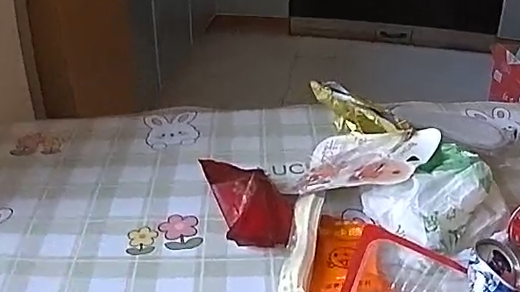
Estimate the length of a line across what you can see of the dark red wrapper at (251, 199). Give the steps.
Physical span ~ 6.4 cm
Endpoints: (220, 211), (278, 190)
Span in pixels = sqrt((278 - 220)**2 + (211 - 190)**2) = 62 px
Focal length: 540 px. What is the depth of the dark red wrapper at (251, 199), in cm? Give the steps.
Distance from the camera = focal length * physical span / span in pixels = 540 * 6.4 / 62 = 55.7 cm
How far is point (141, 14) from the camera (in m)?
1.409
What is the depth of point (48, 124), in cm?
69.2
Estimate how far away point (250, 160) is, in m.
0.646
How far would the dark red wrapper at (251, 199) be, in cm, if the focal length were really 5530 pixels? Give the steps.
Distance from the camera = focal length * physical span / span in pixels = 5530 * 6.4 / 62 = 570.8 cm
